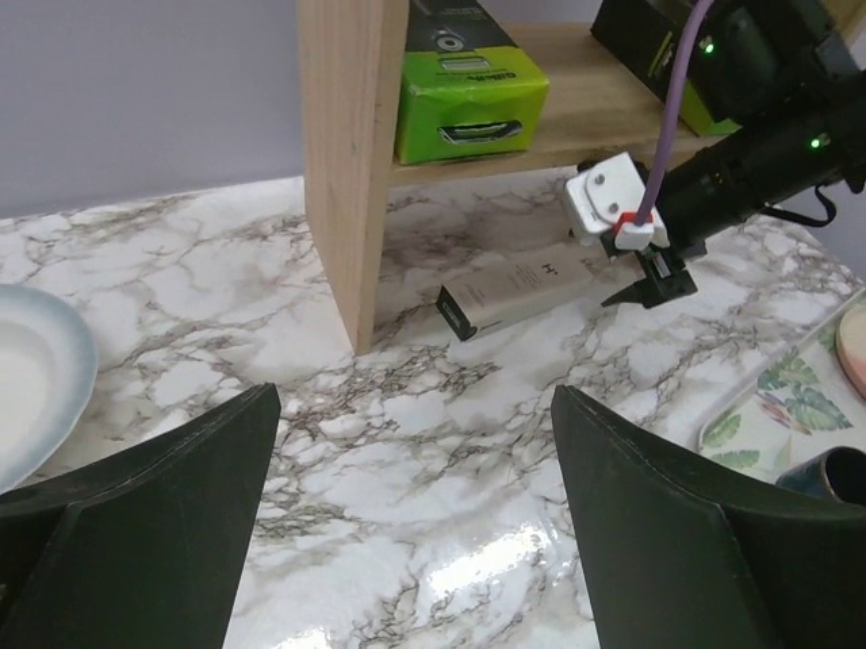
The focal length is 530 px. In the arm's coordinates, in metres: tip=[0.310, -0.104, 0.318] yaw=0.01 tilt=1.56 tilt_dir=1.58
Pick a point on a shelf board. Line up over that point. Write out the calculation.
Shelf board: pixel (600, 114)
Going straight down, the gripper lands at: (362, 617)
Offset right in the picture ≈ 0.154 m
Offset up in the picture ≈ 0.333 m
Picture right, in the arm's axes = (cos(yaw), sin(yaw)) = (cos(0.01), sin(0.01)) = (1.000, 0.010)
Picture up, in the arm's axes = (-sin(yaw), cos(yaw)) = (-0.010, 1.000)
Move = offset right × picture right + offset up × picture up = 0.154 × (1.000, 0.010) + 0.333 × (-0.010, 1.000) = (0.151, 0.335) m
Goal = tip + move = (0.310, -0.104) + (0.151, 0.335) = (0.461, 0.231) m
Distance to move = √(0.151² + 0.335²) = 0.367 m
Lined up before moving (within 0.02 m)? 0.367 ≥ 0.02, so no
